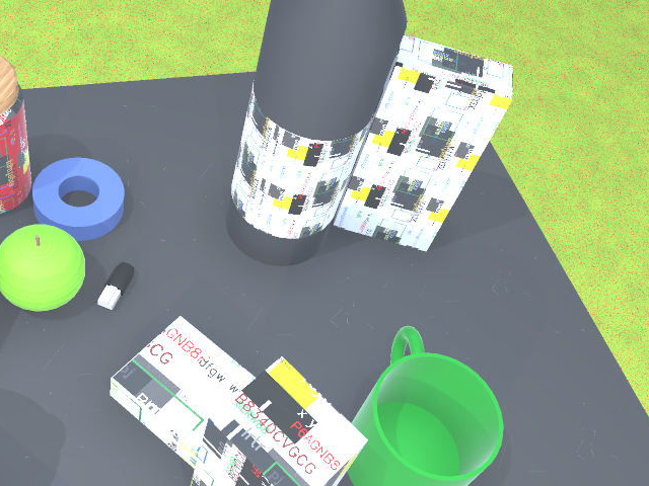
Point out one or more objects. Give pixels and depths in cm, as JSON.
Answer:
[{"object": "box", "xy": [423, 142], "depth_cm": 61.7}]

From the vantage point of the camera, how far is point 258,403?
0.464 meters

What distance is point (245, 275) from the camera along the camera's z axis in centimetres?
66.4

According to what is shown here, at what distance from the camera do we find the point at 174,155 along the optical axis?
72.0 cm

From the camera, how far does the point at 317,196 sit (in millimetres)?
608

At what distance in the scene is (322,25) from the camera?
486 millimetres

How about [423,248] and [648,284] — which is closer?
[423,248]

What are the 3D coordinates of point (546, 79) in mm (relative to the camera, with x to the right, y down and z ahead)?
(512, -379, 1896)

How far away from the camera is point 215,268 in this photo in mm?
661

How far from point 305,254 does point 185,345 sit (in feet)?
0.461

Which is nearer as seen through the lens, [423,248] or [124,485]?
[124,485]

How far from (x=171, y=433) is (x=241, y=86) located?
371mm

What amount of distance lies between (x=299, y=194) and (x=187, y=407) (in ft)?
0.565

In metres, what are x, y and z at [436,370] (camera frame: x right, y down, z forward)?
(0.079, 0.090, 0.579)

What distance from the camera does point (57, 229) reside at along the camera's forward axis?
589 mm

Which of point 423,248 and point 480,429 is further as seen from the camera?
point 423,248

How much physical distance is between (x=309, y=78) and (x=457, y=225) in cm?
28.3

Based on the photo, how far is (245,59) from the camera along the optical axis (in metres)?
1.710
